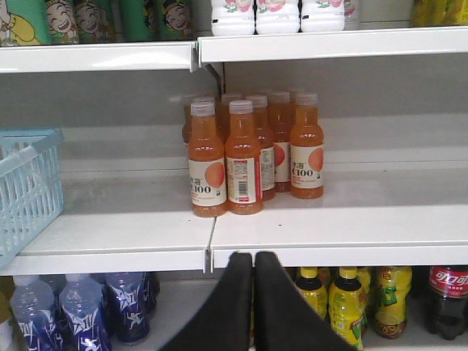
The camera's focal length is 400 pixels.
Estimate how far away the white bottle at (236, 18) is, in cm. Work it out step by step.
Actual span ≈ 5.9 cm
Opposite edges: (212, 18), (253, 18)
Span in the image = 253 − 212 = 41 px
Distance = focal length × actual span ÷ span in the image = 400 × 5.9 ÷ 41 = 57.6 cm
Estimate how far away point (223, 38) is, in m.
0.493
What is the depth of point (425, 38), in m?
0.485
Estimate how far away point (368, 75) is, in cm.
84.8
